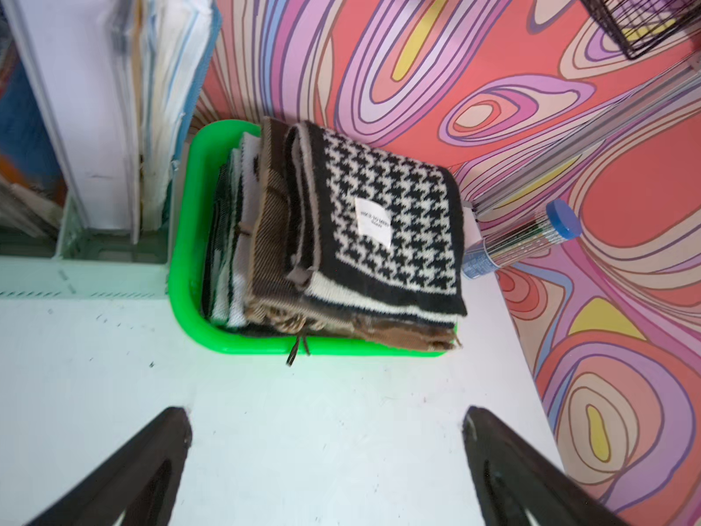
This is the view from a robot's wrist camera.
Length of the straight line joining the spot at pixel (122, 494) and the spot at pixel (366, 499) in centimetres?

About 38.4 centimeters.

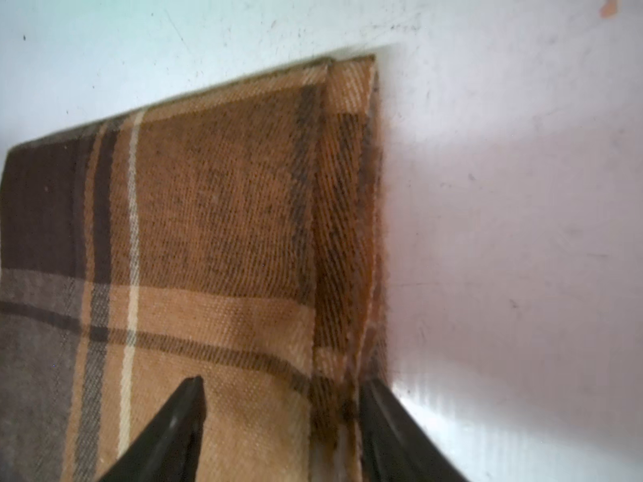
Length of the straight line joining the spot at pixel (379, 242) and the spot at pixel (198, 180) in centimetres?

About 8.6 centimeters.

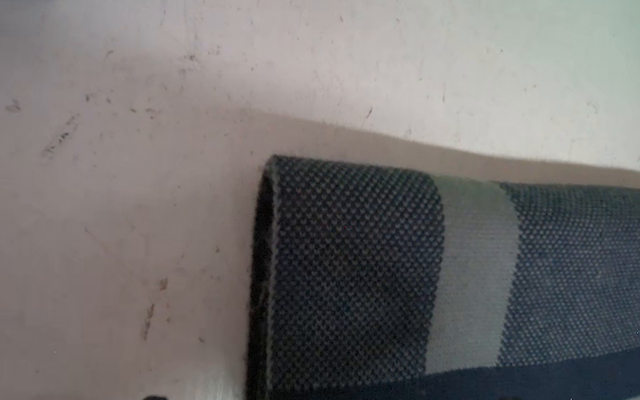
Length of the straight line joining the spot at pixel (130, 109) and the spot at pixel (537, 84) in centimetres?

About 16.2 centimeters.

